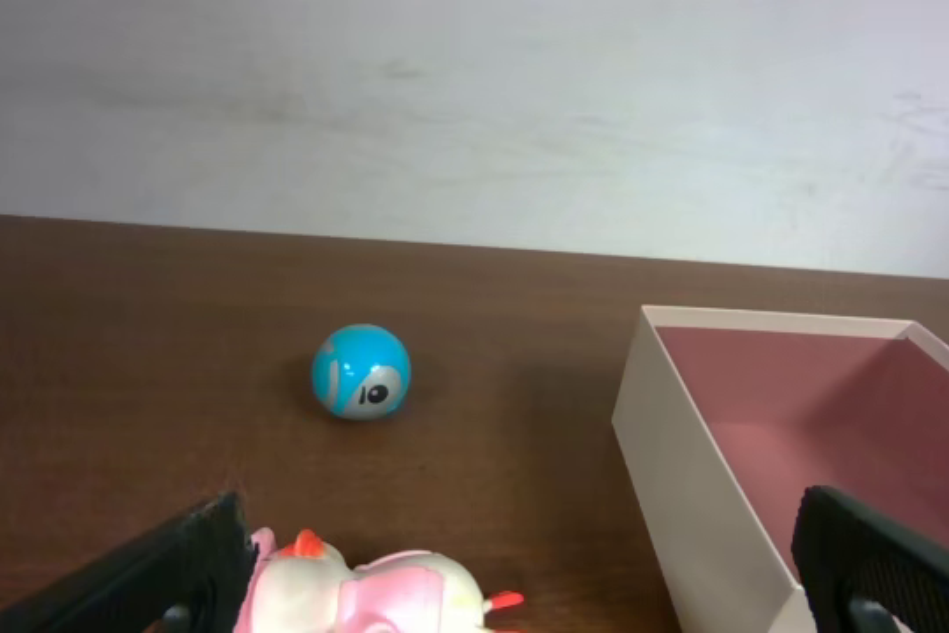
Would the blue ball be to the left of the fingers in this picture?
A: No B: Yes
B: Yes

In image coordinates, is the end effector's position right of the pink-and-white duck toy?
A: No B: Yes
B: Yes

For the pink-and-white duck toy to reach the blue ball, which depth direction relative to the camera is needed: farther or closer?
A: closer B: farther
B: farther

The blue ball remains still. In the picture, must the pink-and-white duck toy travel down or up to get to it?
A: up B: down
A: up

